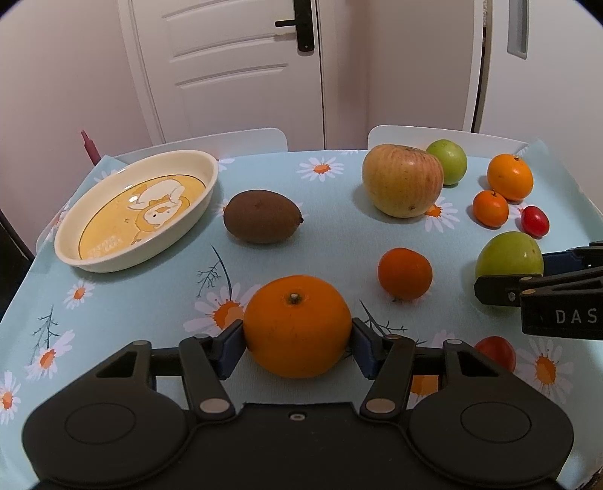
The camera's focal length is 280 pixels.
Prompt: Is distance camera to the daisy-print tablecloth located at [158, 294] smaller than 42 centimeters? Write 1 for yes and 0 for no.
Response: 1

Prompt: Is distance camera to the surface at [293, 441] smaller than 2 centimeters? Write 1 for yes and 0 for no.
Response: 0

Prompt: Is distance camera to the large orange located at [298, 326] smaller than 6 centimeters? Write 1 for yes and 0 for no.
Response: 0

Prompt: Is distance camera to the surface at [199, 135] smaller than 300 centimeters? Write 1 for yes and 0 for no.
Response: 1

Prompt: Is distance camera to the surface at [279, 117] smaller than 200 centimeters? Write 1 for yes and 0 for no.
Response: 1

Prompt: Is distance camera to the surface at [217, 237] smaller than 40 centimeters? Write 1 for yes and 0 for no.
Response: 1

